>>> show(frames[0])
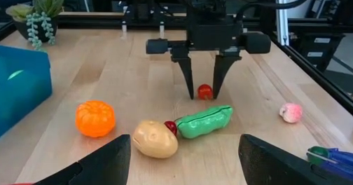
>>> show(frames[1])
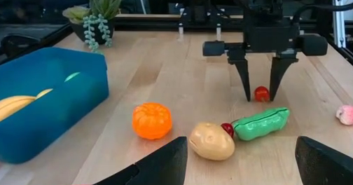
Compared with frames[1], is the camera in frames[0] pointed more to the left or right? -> Right
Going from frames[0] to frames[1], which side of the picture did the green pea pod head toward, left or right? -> Right
